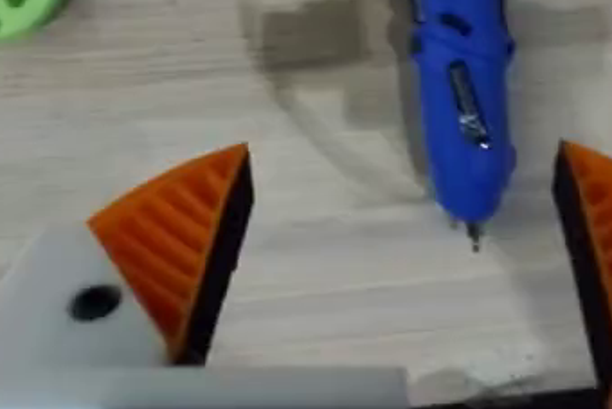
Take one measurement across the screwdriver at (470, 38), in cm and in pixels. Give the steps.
Actual size ≈ 5.1 cm
Endpoints: (410, 45), (510, 35)
Size in the image = √((510 - 410)² + (45 - 35)²) = 100 px
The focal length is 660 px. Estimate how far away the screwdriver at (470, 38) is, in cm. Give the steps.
Depth = focal length · actual size / size in the image = 660 · 5.1 / 100 = 33.7 cm
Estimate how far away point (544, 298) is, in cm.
42.7
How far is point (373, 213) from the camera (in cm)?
39.9
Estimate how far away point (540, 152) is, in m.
0.394
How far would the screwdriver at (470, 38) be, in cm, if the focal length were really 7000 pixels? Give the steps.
Depth = focal length · actual size / size in the image = 7000 · 5.1 / 100 = 357.0 cm
